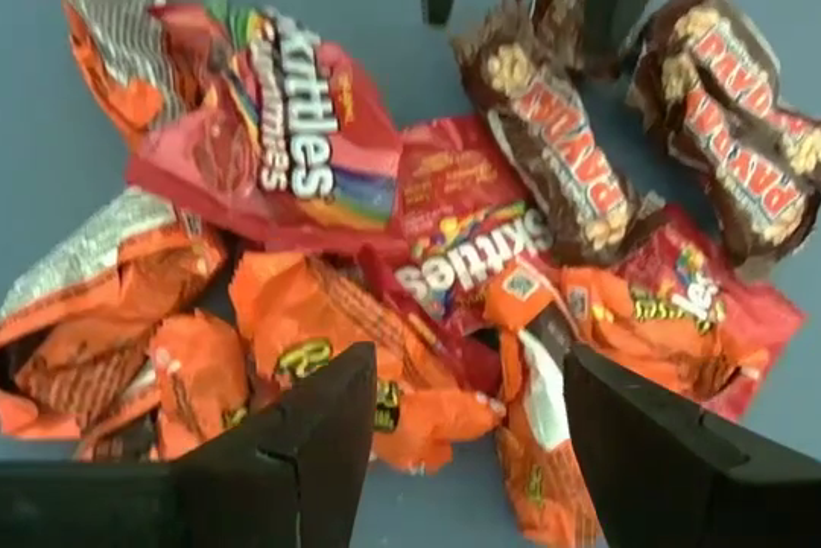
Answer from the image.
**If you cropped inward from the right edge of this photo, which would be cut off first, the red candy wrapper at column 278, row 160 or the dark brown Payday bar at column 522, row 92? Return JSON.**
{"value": "the dark brown Payday bar"}

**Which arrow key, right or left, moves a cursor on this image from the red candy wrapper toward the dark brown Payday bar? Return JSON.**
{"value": "right"}

